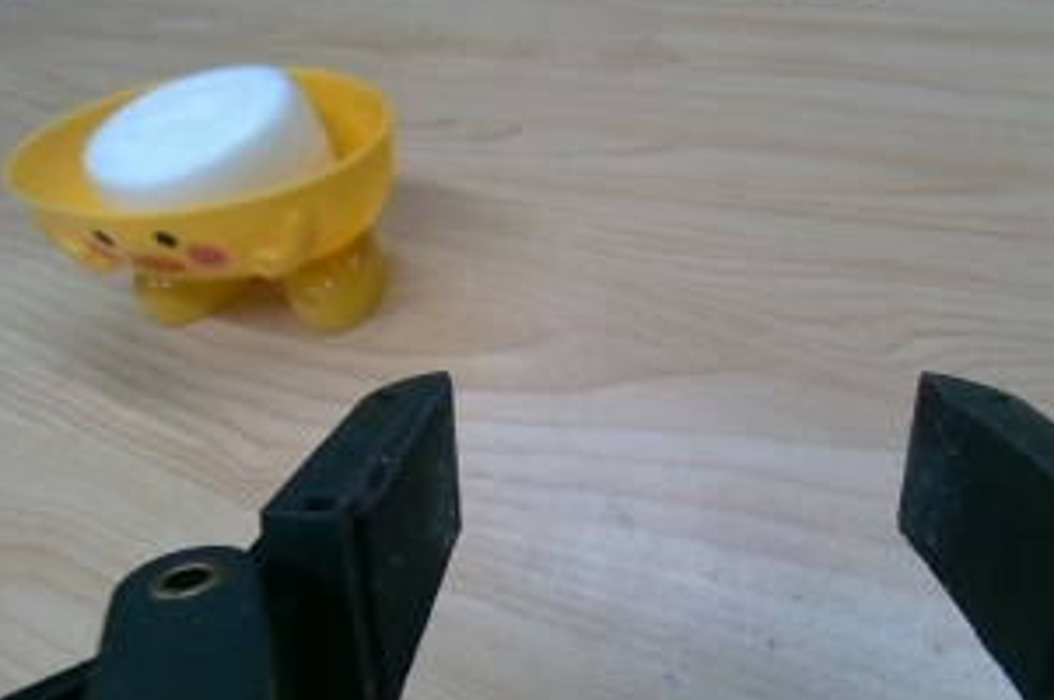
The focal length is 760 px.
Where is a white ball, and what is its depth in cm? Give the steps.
Location: (215, 138)
Edge pixels: (84, 165), (313, 113)
Size in the image = sqrt((313 - 84)**2 + (165 - 113)**2) = 235 px
Physical size ~ 6.3 cm
Depth = focal length * physical size / size in the image = 760 * 6.3 / 235 = 20.4 cm
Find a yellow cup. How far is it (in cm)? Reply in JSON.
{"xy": [288, 232], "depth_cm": 20.7}
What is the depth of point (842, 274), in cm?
22.7
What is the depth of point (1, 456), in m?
0.230
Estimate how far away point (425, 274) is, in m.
0.255
